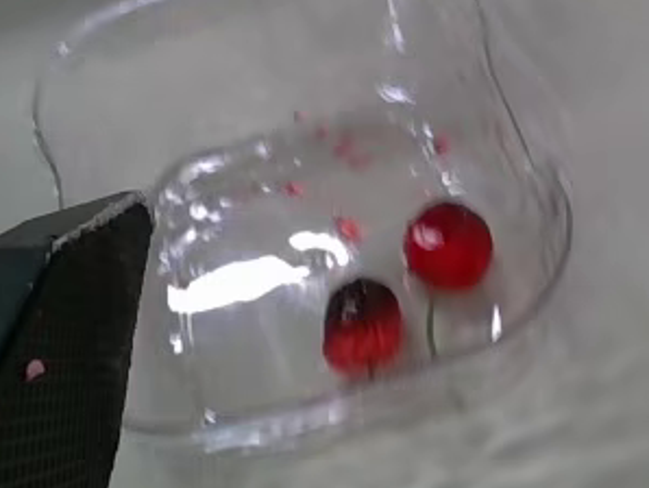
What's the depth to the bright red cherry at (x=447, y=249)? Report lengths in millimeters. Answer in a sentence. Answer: In camera coordinates, the bright red cherry at (x=447, y=249) has a depth of 286 mm.
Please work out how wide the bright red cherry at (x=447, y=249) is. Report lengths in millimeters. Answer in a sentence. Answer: The breadth of the bright red cherry at (x=447, y=249) is about 29 mm.
